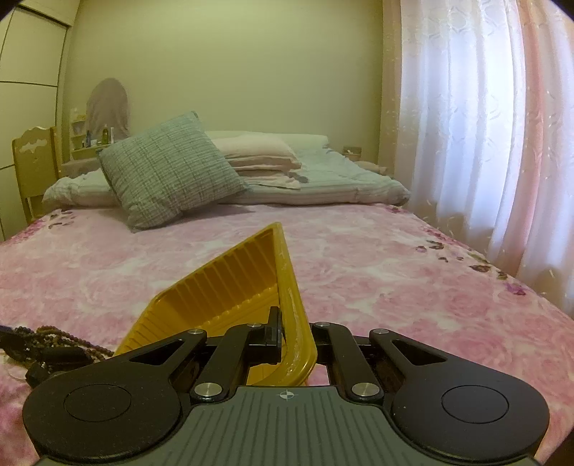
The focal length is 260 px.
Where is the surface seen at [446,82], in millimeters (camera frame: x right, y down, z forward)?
(972, -1008, 1193)

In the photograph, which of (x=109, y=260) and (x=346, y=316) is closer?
(x=346, y=316)

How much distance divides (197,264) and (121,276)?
0.162 meters

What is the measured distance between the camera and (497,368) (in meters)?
0.243

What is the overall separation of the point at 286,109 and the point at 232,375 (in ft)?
7.145

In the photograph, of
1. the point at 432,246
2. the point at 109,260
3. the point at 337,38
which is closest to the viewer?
the point at 109,260

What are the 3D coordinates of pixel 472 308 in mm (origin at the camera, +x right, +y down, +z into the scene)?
(324, 106, 378)

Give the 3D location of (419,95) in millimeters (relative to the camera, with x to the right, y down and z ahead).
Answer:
(898, -1033, 1448)

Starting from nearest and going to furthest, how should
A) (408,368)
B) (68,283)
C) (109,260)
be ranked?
(408,368), (68,283), (109,260)

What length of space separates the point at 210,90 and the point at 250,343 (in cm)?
215.9

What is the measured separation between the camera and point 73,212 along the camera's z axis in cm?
79.5

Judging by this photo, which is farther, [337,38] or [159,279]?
[337,38]

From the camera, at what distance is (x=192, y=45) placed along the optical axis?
1.557m

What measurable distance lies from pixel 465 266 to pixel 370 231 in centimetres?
29.9

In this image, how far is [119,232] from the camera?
0.654 metres

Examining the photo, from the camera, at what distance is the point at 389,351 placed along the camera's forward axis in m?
0.069

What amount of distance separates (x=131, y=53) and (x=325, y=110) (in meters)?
1.716

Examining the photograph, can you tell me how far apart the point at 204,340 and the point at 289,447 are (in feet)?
0.176

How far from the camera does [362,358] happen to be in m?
0.069

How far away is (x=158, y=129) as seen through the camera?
0.768 meters

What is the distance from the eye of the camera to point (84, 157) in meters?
1.627

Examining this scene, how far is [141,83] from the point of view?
159.9 centimetres
